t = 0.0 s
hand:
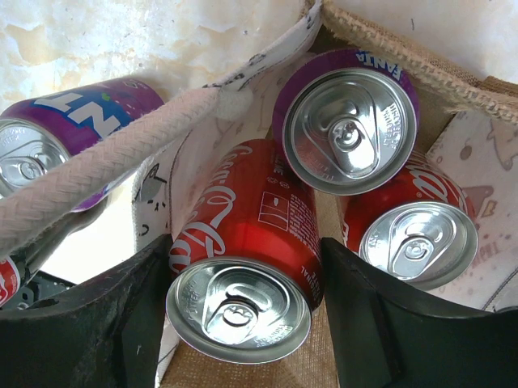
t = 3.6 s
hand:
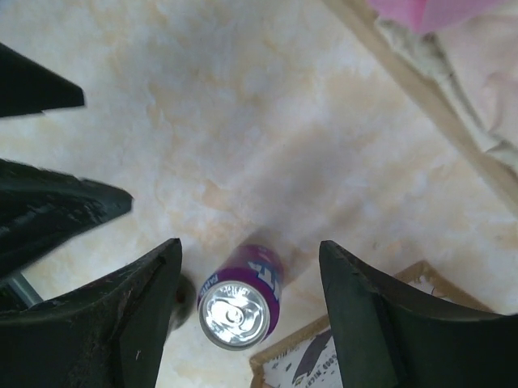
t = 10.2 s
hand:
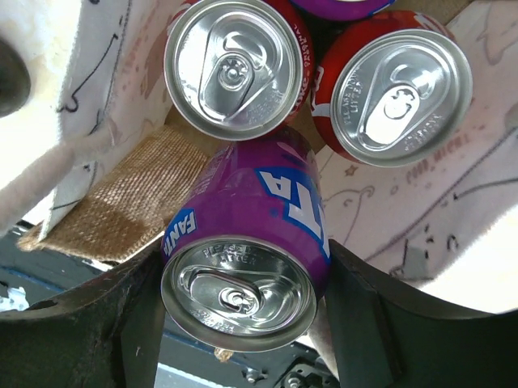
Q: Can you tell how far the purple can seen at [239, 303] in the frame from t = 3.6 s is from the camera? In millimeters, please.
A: 233
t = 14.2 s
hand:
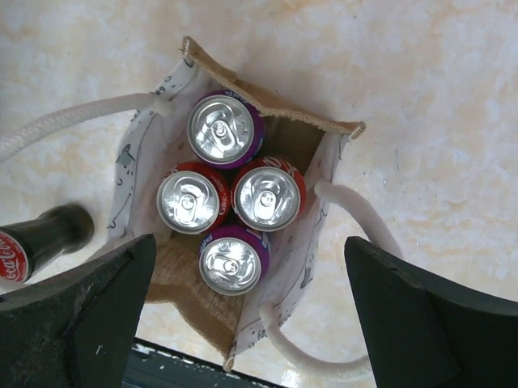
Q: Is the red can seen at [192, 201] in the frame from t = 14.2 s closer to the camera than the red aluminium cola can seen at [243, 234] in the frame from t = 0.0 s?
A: no
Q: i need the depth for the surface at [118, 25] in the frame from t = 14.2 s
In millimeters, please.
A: 352
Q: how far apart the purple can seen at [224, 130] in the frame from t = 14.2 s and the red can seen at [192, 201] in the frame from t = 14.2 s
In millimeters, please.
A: 64
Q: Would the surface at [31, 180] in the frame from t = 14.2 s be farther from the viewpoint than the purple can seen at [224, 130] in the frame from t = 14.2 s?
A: yes
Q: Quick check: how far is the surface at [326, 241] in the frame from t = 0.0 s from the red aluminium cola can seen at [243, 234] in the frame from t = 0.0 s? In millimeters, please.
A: 41
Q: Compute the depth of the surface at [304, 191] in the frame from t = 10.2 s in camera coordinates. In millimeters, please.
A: 122
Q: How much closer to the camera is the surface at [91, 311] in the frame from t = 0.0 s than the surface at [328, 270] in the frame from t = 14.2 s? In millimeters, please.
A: 322
